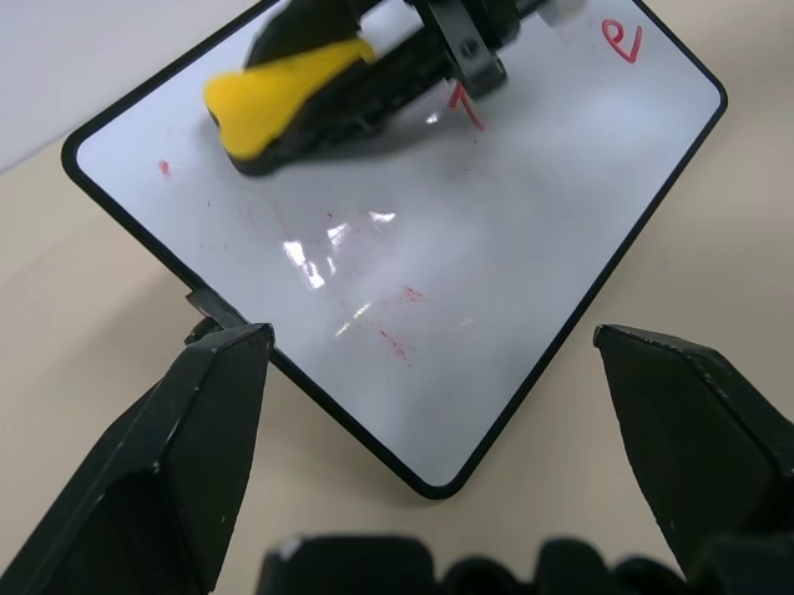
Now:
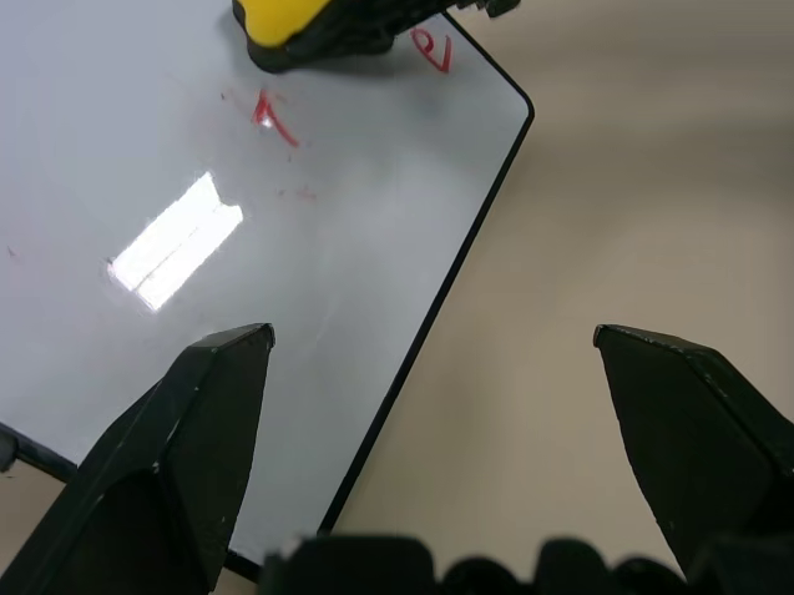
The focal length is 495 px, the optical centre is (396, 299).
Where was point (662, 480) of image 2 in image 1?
on the gripper
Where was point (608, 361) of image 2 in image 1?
on the gripper
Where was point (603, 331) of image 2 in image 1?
on the gripper
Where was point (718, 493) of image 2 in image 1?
on the gripper
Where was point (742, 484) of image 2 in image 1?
on the gripper
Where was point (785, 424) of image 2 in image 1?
on the gripper
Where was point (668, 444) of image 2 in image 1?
on the gripper
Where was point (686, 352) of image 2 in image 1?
on the gripper
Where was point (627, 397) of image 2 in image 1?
on the gripper
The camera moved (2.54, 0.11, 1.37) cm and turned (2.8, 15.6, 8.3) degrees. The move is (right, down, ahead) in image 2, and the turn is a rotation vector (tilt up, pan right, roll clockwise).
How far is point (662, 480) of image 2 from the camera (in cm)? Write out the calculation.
Match in image 1: it moves with the camera, so can't triangulate
Depth by eye ≈ 7.9 cm
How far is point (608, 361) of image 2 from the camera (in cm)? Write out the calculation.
Match in image 1: it moves with the camera, so can't triangulate
Depth by eye ≈ 9.9 cm
